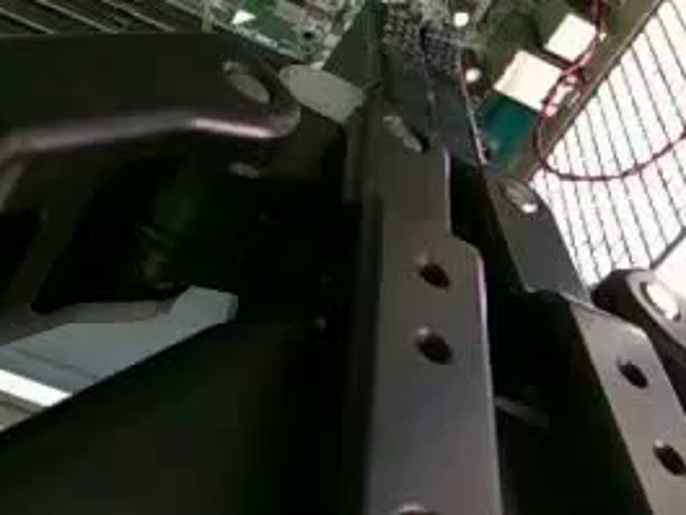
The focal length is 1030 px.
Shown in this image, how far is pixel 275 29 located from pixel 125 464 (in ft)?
0.988

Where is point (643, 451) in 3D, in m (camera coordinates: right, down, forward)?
(0.026, 0.017, 0.091)

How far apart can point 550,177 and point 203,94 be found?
0.237 m

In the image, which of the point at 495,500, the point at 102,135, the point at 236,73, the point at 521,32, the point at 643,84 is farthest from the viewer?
the point at 521,32

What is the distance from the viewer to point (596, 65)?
33.4 centimetres

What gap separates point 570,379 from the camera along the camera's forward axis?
10.1 centimetres

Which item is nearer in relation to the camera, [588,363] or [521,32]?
[588,363]

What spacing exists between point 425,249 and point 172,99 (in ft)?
0.100

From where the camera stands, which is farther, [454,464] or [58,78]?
[58,78]

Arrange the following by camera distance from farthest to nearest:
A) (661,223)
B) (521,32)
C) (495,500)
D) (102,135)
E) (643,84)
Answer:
(521,32) > (643,84) > (661,223) > (102,135) > (495,500)

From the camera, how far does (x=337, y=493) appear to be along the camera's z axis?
0.072 meters

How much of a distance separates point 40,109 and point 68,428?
33 mm

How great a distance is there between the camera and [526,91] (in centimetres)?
33.9

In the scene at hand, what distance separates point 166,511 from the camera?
0.072m

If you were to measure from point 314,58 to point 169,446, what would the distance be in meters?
0.301

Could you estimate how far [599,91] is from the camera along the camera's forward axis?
0.325 metres

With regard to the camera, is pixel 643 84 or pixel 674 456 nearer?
pixel 674 456

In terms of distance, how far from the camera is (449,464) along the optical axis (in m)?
0.077

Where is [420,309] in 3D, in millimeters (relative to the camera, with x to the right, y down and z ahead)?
(7, 5, 93)

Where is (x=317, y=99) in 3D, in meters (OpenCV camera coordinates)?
(-0.003, -0.020, 0.132)

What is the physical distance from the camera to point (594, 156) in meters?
0.305

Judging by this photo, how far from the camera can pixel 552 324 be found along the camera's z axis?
0.108 metres
